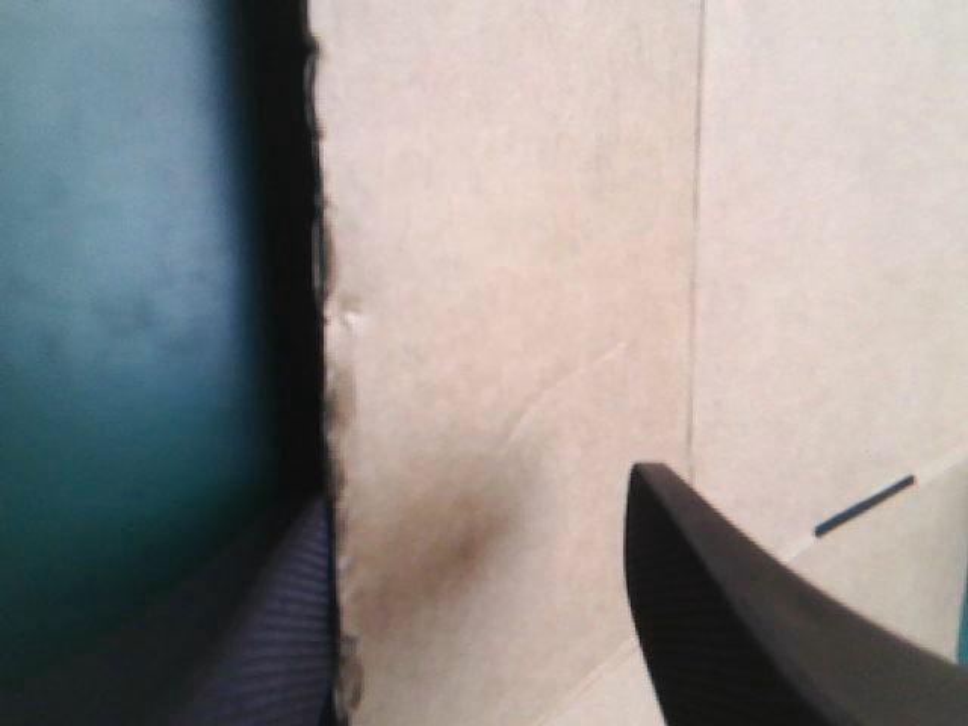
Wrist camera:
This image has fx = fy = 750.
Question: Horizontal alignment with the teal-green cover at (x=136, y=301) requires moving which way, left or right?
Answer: The answer is left.

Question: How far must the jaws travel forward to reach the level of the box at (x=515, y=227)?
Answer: Still 21mm.

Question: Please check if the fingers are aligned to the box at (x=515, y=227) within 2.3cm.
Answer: no

